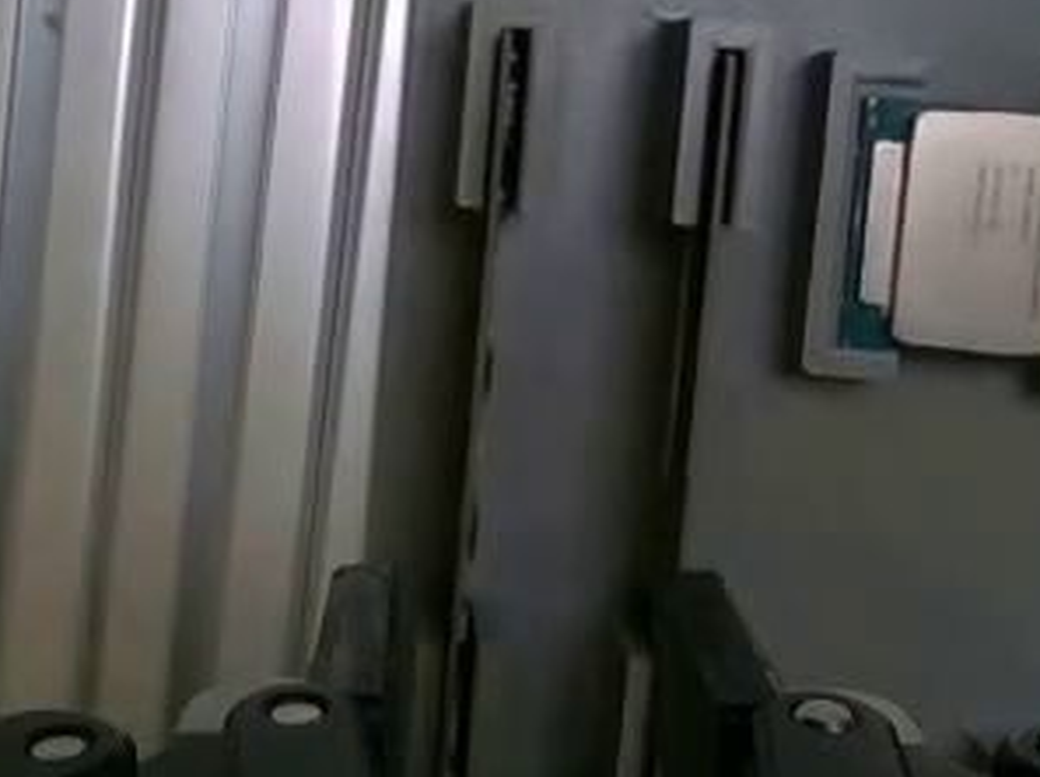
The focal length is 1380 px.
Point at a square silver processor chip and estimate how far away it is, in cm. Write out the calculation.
Pixel: (1003, 194)
Edges: (995, 351), (1015, 117)
Span in pixels = √((1015 - 995)² + (351 - 117)²) = 235 px
True span ≈ 4.2 cm
Depth = focal length × true span / span in pixels = 1380 × 4.2 / 235 = 24.7 cm
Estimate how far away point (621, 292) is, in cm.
25.6
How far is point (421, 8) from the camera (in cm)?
25.6
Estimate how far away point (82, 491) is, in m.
0.262
